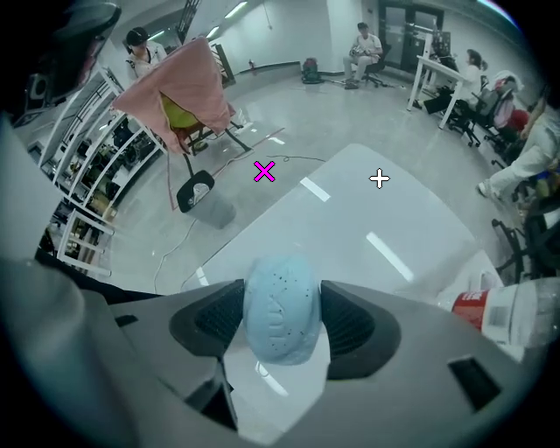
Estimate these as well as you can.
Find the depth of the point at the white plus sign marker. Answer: The depth is 216mm.
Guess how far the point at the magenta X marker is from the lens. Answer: Roughly 909mm from the viewpoint.
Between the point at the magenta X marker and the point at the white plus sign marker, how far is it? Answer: roughly 807mm
